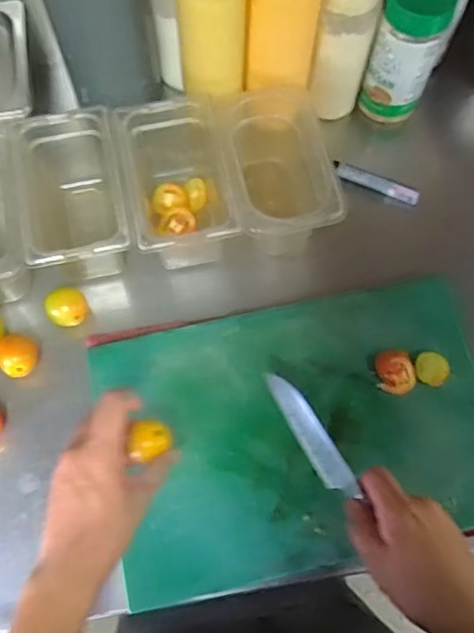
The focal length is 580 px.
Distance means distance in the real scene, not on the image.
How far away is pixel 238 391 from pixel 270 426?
0.157ft

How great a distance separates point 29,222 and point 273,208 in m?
0.27

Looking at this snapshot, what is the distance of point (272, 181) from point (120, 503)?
0.40 m

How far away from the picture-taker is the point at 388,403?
0.59m

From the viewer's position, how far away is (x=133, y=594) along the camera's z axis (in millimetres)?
520

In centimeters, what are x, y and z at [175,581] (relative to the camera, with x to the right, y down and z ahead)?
(-5.8, 24.8, 52.6)

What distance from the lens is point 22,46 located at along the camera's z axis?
2.126 feet

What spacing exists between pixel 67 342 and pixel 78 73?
0.30 metres

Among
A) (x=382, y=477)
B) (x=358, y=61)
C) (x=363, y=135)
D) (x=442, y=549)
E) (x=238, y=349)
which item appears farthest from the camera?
(x=363, y=135)

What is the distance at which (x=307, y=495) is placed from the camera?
559mm

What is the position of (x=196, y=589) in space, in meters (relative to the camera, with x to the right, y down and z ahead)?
(-0.038, 0.255, 0.526)

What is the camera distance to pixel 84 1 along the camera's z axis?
1.848ft

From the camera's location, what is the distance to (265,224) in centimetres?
58.1

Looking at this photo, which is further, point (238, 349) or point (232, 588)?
point (238, 349)

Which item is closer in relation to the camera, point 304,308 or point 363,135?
point 304,308

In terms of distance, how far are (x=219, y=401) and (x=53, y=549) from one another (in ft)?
0.71

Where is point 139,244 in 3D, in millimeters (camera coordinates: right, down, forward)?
(-94, -69, 558)

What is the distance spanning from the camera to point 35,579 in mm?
413

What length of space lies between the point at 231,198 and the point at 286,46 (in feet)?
0.58

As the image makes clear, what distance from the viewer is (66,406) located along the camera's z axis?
61.8cm

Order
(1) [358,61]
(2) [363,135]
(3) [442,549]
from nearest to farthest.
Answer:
(3) [442,549]
(1) [358,61]
(2) [363,135]

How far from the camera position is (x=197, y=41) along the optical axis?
0.60m
